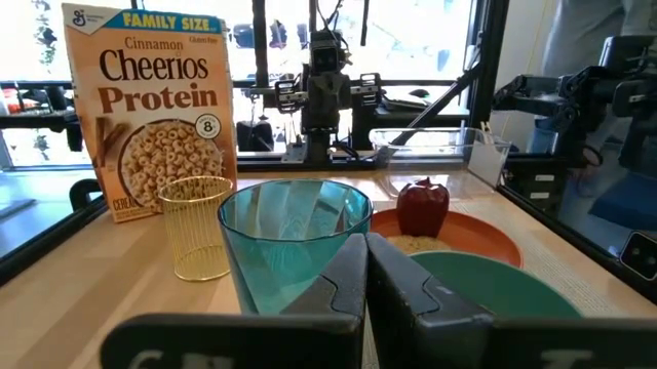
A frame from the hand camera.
What is the distance between the camera and the spot at (x=600, y=273)?
[a] 255 millimeters
[b] 407 millimeters
b
Let me check the distance from the spot at (x=452, y=19) to the spot at (x=183, y=256).
[a] 12853 millimeters
[b] 6993 millimeters
[c] 3805 millimeters
c
Which one is more in the foreground, the spot at (x=268, y=208) or the spot at (x=186, y=294)?
[a] the spot at (x=268, y=208)
[b] the spot at (x=186, y=294)
a
The spot at (x=452, y=19) is how far from the camera?
[a] 5567 millimeters
[b] 3407 millimeters
b
Which of these is closer to the viewer: the spot at (x=81, y=211) or the spot at (x=183, y=256)?
[a] the spot at (x=81, y=211)
[b] the spot at (x=183, y=256)
b
So how far away from us is the spot at (x=109, y=304) in this picture?
[a] 351 millimeters
[b] 666 millimeters
a
